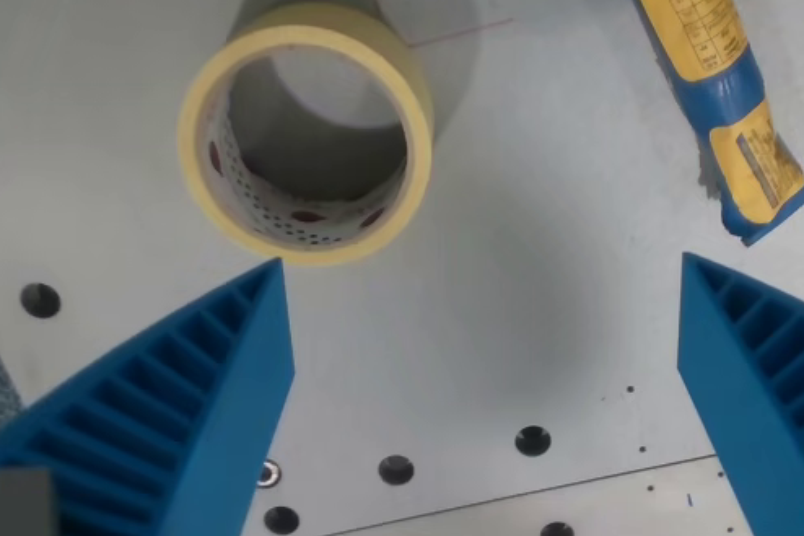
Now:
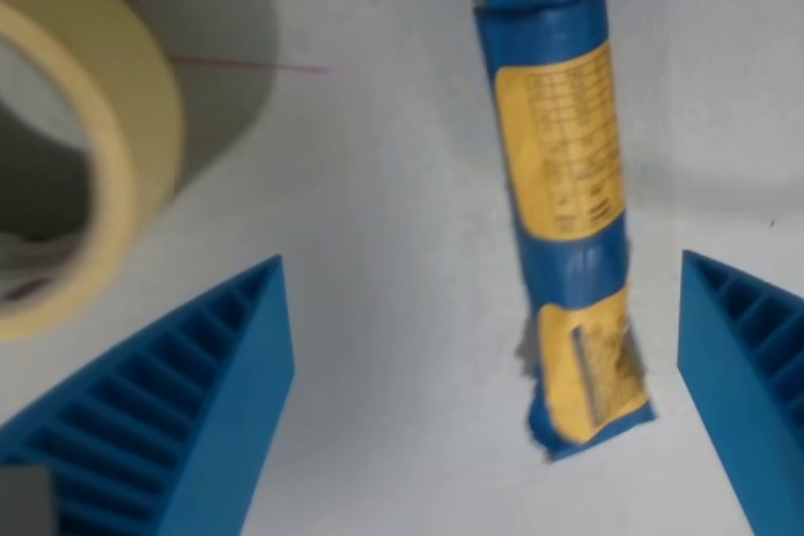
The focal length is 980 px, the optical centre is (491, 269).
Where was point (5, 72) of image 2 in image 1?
[310, 91]
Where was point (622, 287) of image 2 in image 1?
[763, 98]
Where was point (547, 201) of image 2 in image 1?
[692, 51]
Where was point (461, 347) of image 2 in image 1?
[658, 191]
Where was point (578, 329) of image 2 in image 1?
[740, 137]
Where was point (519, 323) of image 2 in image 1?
[696, 159]
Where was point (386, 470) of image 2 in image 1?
[628, 300]
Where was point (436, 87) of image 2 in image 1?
[590, 5]
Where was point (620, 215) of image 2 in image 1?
[747, 47]
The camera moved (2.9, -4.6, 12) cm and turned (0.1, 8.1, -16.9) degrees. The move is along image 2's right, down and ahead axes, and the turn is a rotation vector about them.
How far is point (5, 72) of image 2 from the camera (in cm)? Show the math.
In image 1: (310, 91)
Lens distortion: small
Corrected for the turn = (310, 91) rotated by (-0.1, -8.1, 16.9) degrees = (226, 20)
Shift in x = 226 - 5 = 221 px
Pixels from centre = 226 - 491 = -265 px
Depth = (focal length * move right - pixels from centre * move ahead) / shift = (980 * 2.9 - (-265) * 12) / 221 = (2842 - (-3180)) / 221 = 6022 / 221 = 27.2 cm
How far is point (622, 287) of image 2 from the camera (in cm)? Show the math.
In image 1: (763, 98)
Lens distortion: small
Corrected for the turn = (763, 98) rotated by (-0.1, -8.1, 16.9) degrees = (656, 169)
Shift in y = 169 - 287 = -118 px
Pixels from centre = 169 - 269 = -100 px
Depth = (focal length * move down - pixels from centre * move ahead) / shift = (980 * (-4.6) - (-100) * 12) / (-118) = (-4508 - (-1200)) / (-118) = -3308 / (-118) = 28.0 cm
